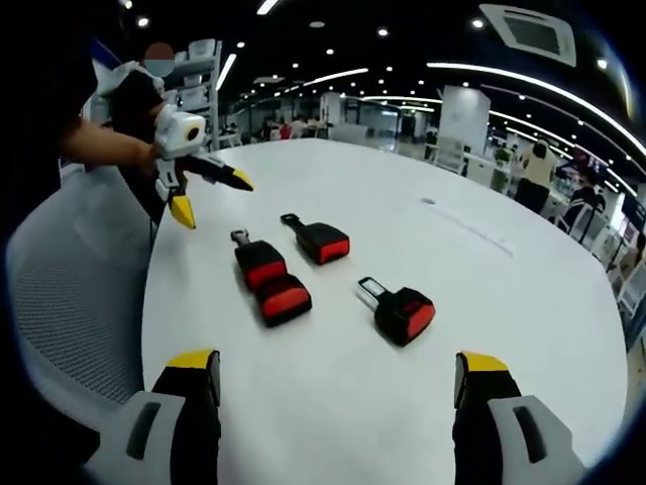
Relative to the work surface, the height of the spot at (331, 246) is 2.7 centimeters.
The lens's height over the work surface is 17.9 centimeters.
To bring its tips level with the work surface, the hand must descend 5.7 centimeters.
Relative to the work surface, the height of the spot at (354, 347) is 0.0 centimeters.
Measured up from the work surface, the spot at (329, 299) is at 0.0 centimeters.
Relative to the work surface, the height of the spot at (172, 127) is 19.9 centimeters.
